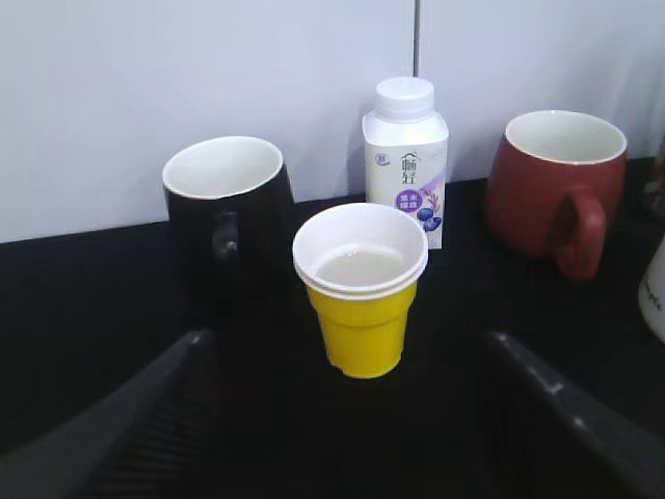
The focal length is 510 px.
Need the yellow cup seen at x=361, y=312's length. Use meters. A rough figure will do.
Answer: Roughly 0.10 m at its longest.
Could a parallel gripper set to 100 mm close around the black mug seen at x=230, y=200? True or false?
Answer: True.
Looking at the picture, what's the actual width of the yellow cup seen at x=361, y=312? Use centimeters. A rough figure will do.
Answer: It's about 5 cm across.
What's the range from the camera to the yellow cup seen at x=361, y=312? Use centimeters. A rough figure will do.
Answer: The camera is 25 cm from the yellow cup seen at x=361, y=312.
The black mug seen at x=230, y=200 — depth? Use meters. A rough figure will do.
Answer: The depth is 0.31 m.
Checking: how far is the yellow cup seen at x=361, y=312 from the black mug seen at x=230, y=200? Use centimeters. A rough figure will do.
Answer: The distance is about 11 cm.
